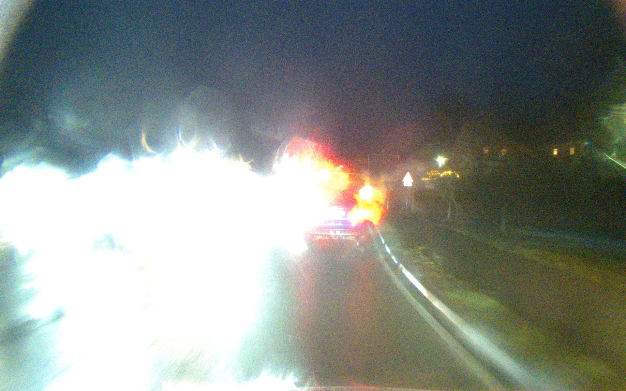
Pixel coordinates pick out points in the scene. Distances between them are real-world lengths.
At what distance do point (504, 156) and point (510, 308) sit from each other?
18.6 meters

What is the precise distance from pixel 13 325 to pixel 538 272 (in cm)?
859

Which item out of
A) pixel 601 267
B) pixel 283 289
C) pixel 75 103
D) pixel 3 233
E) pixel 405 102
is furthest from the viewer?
pixel 405 102

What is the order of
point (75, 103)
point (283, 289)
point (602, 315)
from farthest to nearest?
point (75, 103) → point (283, 289) → point (602, 315)

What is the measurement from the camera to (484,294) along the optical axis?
23.9 feet

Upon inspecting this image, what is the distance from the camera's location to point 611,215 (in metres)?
32.8

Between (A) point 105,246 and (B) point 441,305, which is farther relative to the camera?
(A) point 105,246

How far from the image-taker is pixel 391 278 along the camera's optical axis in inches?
377

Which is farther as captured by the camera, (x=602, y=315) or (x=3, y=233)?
(x=3, y=233)

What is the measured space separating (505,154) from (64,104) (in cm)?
1941

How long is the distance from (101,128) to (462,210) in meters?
37.0

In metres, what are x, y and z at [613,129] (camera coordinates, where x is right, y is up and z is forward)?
(7.02, 1.42, 12.52)

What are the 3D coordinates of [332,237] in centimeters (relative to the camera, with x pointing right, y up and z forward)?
(36, -114, 1378)

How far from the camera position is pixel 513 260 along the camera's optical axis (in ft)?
39.1

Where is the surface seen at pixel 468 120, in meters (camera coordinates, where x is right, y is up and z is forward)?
(6.66, 3.07, 23.42)

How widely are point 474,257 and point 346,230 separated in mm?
3404

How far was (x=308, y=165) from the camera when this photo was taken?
13768 mm

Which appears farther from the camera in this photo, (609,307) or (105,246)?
(105,246)

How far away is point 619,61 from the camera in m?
11.2

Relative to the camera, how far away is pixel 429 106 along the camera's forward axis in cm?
4175

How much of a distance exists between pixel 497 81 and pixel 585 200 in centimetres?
1655

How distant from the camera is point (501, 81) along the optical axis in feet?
76.0

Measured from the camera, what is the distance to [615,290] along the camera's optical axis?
27.0ft
